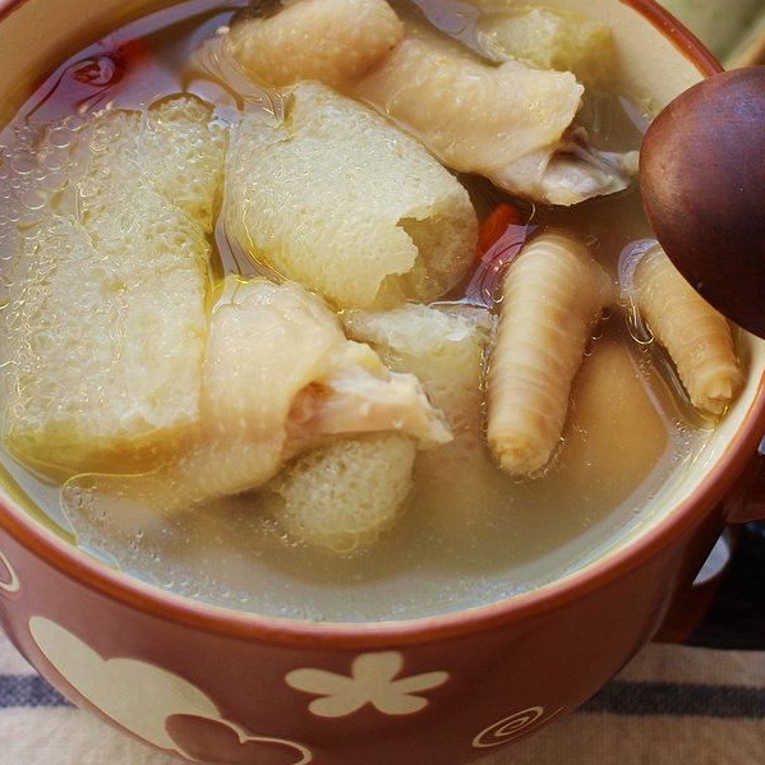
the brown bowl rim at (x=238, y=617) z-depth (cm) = 27
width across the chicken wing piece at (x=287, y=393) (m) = 0.03
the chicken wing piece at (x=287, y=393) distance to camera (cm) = 30
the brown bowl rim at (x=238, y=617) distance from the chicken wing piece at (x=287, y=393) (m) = 0.04
